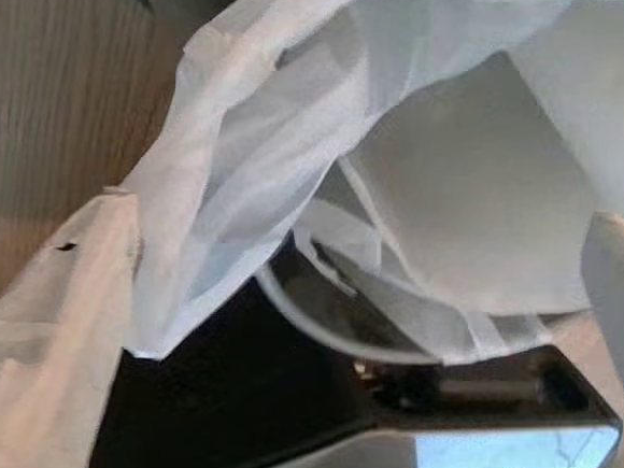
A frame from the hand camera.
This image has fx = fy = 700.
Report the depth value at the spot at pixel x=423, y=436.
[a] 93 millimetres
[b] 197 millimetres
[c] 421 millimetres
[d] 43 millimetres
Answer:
[c] 421 millimetres
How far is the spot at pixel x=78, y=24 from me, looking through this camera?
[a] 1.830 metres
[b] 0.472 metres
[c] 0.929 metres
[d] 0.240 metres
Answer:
[b] 0.472 metres
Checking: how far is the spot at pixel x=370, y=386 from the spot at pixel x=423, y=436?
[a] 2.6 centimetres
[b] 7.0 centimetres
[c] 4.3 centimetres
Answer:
[c] 4.3 centimetres
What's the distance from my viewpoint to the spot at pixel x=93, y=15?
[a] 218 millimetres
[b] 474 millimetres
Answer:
[b] 474 millimetres
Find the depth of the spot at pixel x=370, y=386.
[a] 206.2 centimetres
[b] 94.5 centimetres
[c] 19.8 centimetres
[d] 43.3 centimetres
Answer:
[d] 43.3 centimetres
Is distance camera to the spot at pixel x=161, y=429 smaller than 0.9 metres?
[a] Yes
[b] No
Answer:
[a] Yes
